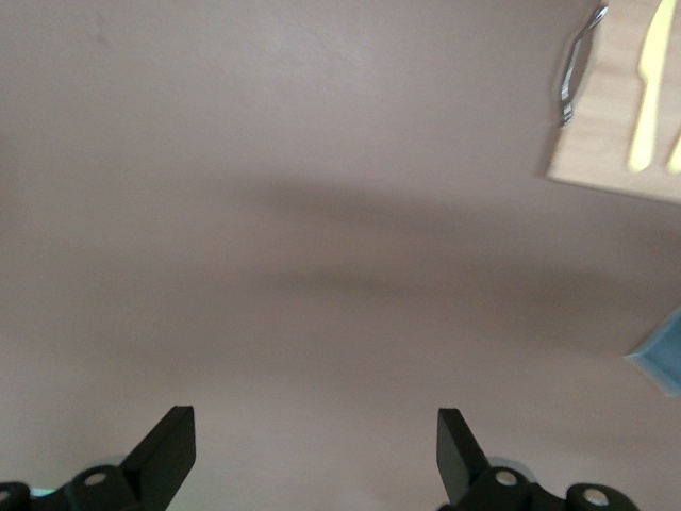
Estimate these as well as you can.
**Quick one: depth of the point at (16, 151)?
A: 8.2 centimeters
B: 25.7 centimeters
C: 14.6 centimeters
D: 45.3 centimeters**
D

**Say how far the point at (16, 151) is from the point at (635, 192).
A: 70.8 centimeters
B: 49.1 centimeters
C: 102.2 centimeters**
A

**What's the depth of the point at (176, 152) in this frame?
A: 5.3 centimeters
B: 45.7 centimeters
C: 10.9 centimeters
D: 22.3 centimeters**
B

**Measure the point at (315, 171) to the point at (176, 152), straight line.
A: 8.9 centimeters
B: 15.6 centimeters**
B

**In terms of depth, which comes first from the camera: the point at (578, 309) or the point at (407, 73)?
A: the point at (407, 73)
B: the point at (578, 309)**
A

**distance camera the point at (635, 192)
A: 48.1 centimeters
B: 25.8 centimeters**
A

